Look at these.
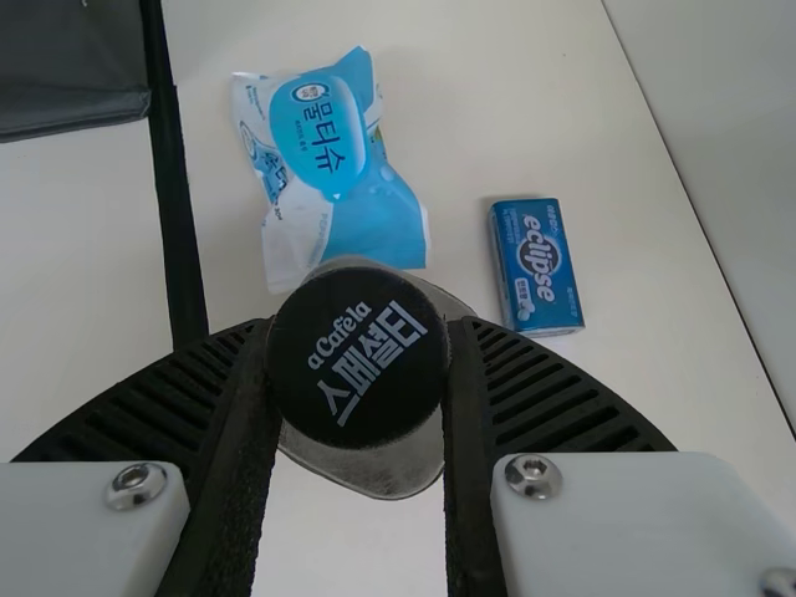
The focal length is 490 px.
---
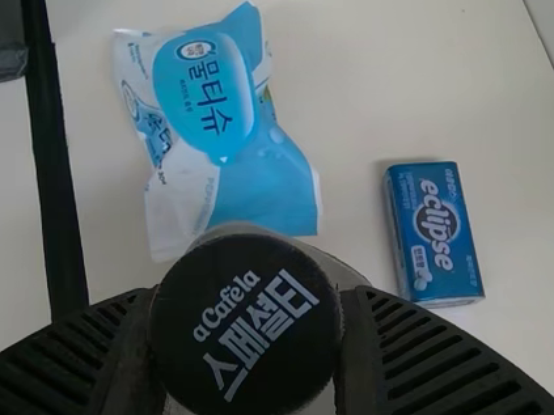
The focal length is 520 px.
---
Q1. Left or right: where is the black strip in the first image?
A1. left

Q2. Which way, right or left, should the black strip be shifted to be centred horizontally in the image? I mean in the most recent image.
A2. right

